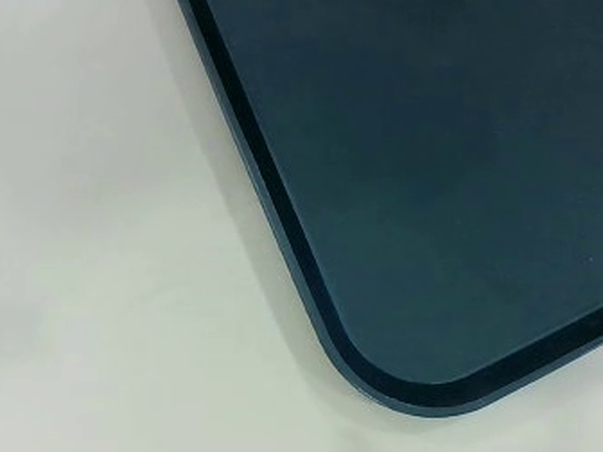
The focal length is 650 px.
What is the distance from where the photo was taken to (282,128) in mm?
299

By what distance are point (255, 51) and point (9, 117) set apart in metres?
0.122

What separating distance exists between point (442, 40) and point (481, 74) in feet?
0.087

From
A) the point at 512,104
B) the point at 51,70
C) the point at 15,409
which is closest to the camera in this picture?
the point at 15,409

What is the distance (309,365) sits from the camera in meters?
0.284

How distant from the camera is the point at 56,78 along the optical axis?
0.295m

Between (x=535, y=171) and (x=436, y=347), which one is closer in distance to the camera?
(x=436, y=347)

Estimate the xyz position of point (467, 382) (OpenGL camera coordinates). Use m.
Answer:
(0.077, -0.072, -0.285)

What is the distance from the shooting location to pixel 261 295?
287mm

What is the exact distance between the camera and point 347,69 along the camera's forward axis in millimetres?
309

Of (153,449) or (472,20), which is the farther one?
(472,20)

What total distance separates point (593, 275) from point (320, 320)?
144 mm

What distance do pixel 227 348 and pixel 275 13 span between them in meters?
0.163

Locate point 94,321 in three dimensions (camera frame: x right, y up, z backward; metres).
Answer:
(-0.093, -0.041, -0.277)

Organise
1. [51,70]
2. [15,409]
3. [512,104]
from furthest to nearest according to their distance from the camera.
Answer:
[512,104], [51,70], [15,409]

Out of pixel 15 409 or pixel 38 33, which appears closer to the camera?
pixel 15 409

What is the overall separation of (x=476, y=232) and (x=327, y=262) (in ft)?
0.242

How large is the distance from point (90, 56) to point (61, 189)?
6.7 centimetres

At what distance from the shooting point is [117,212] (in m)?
0.286

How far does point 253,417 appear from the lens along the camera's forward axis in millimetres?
277

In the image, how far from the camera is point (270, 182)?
289 millimetres

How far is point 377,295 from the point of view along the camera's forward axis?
290 millimetres

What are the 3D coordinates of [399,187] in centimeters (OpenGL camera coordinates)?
(4.5, 1.8, -30.1)
